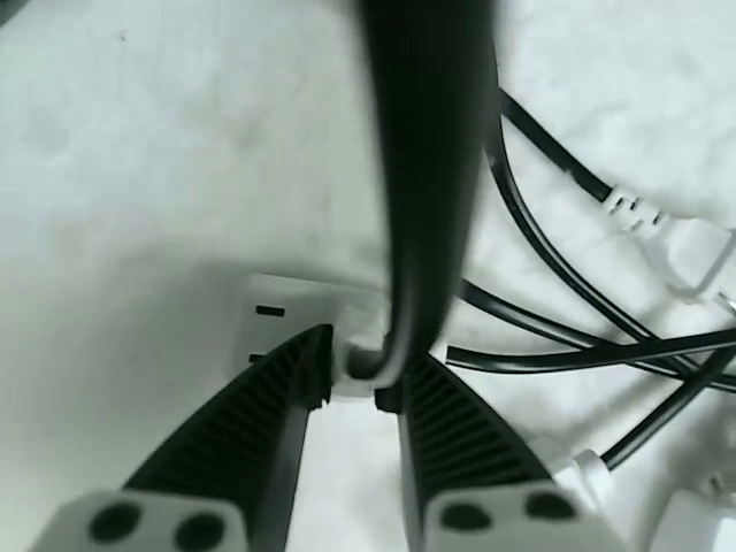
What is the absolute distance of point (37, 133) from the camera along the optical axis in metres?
0.123

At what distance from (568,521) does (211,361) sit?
0.094 meters

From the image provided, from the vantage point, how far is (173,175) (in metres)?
0.127

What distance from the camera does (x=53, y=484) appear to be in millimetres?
136

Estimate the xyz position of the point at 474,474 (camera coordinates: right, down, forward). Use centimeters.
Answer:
(1.6, 3.4, 8.8)

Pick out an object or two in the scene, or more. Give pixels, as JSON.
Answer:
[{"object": "white outlet", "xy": [282, 315]}, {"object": "small white plug", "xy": [354, 369]}]

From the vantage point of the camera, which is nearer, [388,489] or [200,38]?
[200,38]

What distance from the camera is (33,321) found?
0.425 ft

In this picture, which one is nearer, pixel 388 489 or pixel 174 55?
pixel 174 55

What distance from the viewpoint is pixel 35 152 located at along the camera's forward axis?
0.124 metres

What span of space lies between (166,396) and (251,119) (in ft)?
0.243

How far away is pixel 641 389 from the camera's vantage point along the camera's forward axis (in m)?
0.148

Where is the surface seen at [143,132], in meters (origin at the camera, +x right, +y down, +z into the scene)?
(-0.057, -0.035, 0.126)

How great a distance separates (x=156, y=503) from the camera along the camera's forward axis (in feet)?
0.245

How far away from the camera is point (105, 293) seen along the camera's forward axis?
130 millimetres
